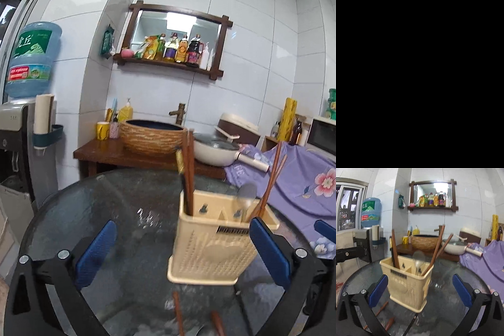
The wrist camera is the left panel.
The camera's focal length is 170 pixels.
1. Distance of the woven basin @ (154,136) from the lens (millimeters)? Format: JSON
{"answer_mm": 772}
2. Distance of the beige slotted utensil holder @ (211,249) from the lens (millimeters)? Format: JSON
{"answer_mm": 204}
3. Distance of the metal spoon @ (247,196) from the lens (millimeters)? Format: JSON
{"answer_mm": 239}
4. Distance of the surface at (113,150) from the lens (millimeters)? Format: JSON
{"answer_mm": 845}
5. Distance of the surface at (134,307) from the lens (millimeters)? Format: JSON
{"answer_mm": 189}
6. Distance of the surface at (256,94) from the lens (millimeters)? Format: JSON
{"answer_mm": 1087}
